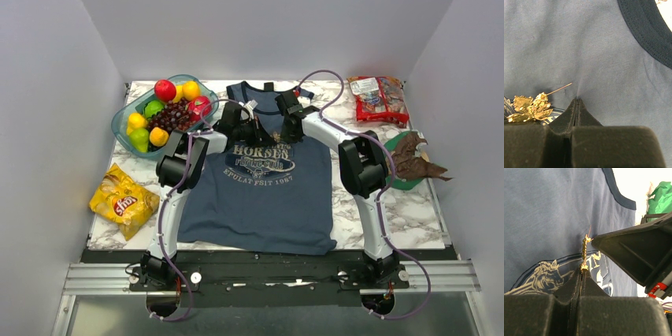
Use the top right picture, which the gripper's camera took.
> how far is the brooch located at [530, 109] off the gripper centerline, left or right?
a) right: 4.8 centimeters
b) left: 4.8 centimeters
b) left: 4.8 centimeters
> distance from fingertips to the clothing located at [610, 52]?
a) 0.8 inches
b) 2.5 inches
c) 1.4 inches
b) 2.5 inches
